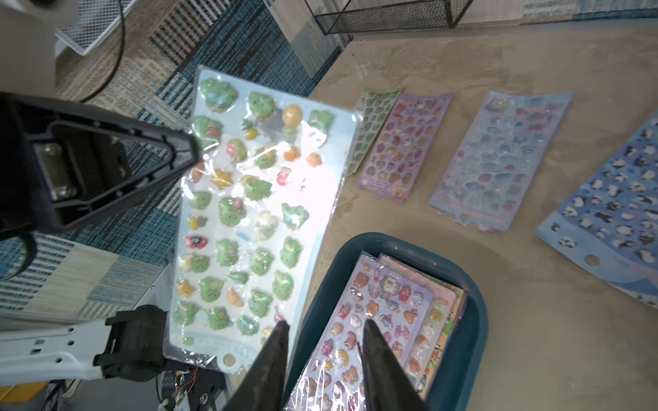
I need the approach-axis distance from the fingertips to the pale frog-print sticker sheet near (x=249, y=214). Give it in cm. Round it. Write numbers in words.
Seven centimetres.
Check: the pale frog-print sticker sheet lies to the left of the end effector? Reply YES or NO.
YES.
